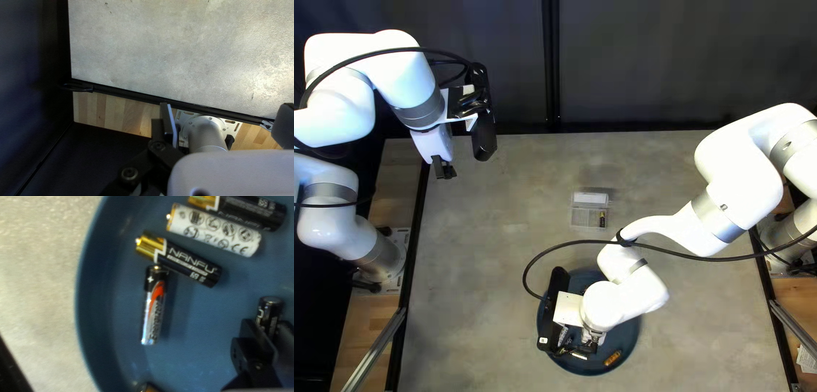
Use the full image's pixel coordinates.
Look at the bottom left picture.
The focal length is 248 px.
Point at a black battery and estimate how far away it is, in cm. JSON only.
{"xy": [271, 308], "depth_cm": 14.5}
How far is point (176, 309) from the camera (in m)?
0.161
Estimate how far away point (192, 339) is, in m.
0.171
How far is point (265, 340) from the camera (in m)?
0.130
